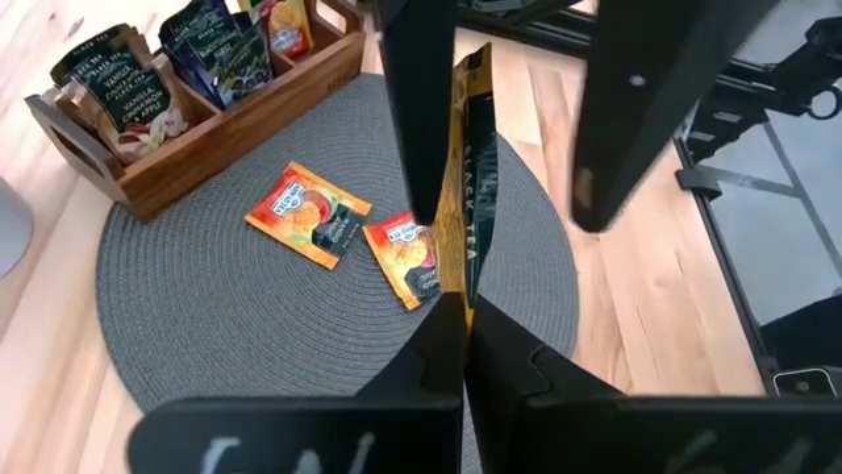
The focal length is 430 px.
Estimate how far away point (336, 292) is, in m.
0.316
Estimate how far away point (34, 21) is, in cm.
34.9
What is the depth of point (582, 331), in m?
0.363
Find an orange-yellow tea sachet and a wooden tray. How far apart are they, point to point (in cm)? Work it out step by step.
Orange-yellow tea sachet: at (308, 215), depth ≈ 33.3 cm
Wooden tray: at (145, 184), depth ≈ 27.6 cm
Difference in the image plane ≈ 9.3 cm
Depth difference = 33.3 - 27.6 = 5.7 cm
Straight-line distance = sqrt(difference in the image plane^2 + depth difference^2) = sqrt(9.3^2 + 5.7^2) = 10.9 cm
